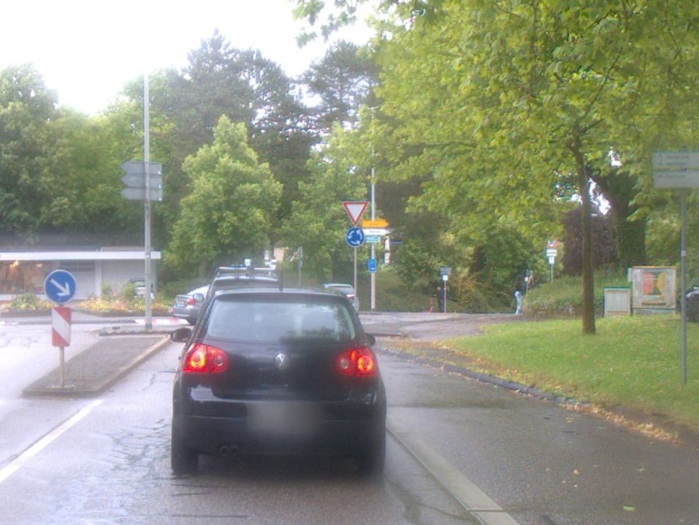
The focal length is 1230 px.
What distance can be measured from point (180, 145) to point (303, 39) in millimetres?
67028

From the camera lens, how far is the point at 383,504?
8.70 metres

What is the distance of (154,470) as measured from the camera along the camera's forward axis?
31.7 ft

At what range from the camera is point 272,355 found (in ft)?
30.2

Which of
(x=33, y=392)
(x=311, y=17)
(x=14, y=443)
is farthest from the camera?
(x=33, y=392)

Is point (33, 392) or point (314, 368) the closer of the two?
point (314, 368)

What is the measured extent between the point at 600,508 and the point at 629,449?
3411 mm

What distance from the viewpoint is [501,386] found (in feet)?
63.3

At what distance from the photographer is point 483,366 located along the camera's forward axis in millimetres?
21406

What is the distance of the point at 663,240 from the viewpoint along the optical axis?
51.3 meters

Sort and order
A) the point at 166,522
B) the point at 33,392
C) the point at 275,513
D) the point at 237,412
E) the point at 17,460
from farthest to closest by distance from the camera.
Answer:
the point at 33,392 > the point at 17,460 > the point at 237,412 > the point at 275,513 > the point at 166,522

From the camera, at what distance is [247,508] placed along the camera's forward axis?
841 cm

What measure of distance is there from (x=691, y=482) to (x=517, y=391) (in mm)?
8344

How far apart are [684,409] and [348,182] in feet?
208

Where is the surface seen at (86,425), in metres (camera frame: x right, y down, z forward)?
(-2.79, 1.64, 12.81)

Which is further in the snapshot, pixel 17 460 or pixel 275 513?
pixel 17 460

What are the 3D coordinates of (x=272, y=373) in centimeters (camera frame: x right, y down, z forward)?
(-58, 79, 914)

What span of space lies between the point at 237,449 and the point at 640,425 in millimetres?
6389

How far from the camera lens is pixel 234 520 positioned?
790 centimetres

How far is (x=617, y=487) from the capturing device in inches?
379

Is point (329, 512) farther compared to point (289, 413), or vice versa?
point (289, 413)

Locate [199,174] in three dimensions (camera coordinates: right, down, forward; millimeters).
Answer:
(-8951, -5019, 72973)

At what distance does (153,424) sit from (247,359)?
13.2 feet
